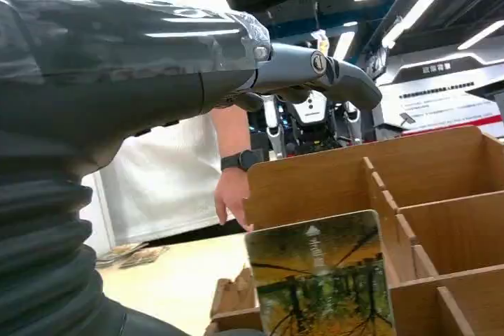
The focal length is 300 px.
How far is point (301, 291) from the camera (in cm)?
12.4
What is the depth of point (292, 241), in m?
0.122
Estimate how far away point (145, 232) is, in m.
0.647
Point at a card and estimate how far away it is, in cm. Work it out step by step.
Position in the image: (320, 279)
Edge pixels: (256, 292), (384, 272)
Span in the image = sqrt((384 - 256)**2 + (292 - 272)**2) = 130 px
Physical span ~ 5.3 cm
Distance from the camera = focal length * physical span / span in the image = 300 * 5.3 / 130 = 12.2 cm
